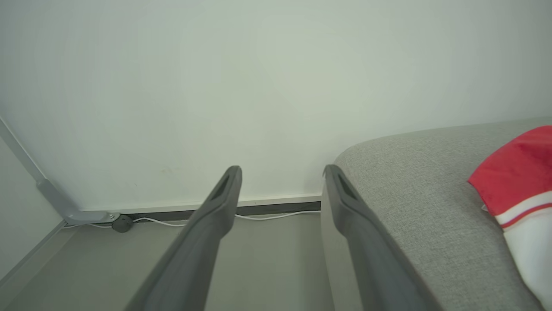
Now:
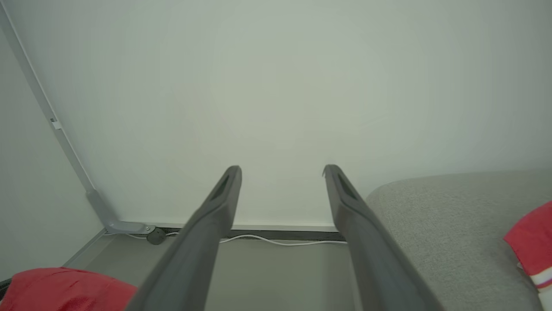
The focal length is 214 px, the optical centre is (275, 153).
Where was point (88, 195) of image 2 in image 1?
[39, 186]
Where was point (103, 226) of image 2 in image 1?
[62, 218]
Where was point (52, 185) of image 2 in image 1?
out of view
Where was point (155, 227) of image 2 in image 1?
[120, 214]
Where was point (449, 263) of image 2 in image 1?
[413, 212]
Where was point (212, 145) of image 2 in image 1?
[170, 119]
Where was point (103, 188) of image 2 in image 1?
[55, 177]
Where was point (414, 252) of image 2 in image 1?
[378, 205]
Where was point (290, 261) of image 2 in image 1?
[264, 234]
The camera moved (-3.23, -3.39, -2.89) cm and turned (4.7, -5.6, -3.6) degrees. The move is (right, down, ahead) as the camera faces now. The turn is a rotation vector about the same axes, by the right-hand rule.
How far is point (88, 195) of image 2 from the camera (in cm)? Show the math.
Same point in image 1: (39, 186)
Lens distortion: too large to triangulate
Depth ≈ 77.6 cm
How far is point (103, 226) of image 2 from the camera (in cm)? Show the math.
Same point in image 1: (62, 218)
Lens distortion: too large to triangulate
Depth ≈ 83.1 cm
